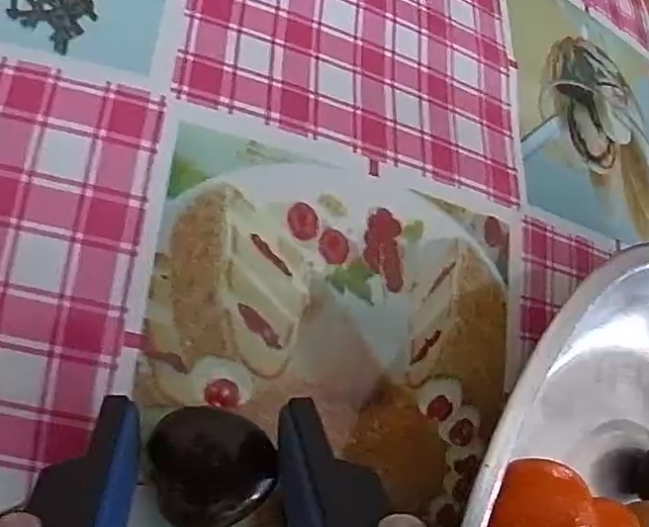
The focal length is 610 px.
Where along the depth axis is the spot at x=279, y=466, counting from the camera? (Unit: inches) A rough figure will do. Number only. 5
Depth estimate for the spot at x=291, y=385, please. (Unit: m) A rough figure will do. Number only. 0.15
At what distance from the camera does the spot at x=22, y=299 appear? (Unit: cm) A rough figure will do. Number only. 12
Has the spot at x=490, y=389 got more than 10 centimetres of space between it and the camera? yes
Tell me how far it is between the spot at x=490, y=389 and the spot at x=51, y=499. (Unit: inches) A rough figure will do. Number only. 5
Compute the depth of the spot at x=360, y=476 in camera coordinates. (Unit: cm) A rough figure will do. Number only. 10
